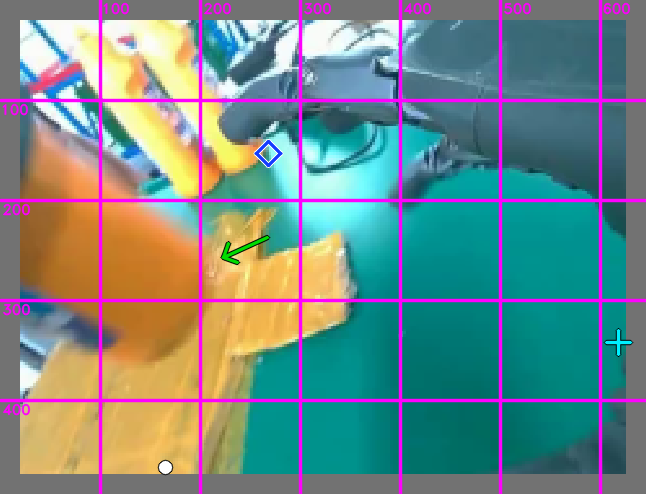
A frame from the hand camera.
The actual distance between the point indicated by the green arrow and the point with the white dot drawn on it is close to 0.280 metres.
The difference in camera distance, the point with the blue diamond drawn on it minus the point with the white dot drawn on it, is 0.406 metres.
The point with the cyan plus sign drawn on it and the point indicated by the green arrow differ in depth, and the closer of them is the point with the cyan plus sign drawn on it.
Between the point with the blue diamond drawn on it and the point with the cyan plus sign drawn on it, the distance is 0.648 metres.
